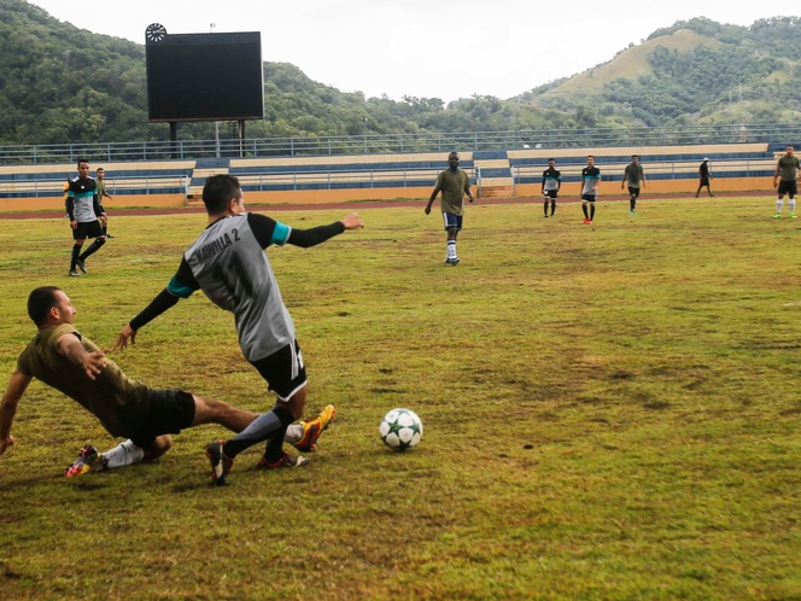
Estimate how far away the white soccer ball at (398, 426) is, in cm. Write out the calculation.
Edges: (379, 429), (423, 429)
Physical span: about 26.6 cm
Apparent span = 423 - 379 = 44 px
Focal length: about 1030 px
Distance from the camera = focal length * physical span / apparent span = 1030 * 26.6 / 44 = 622.7 cm
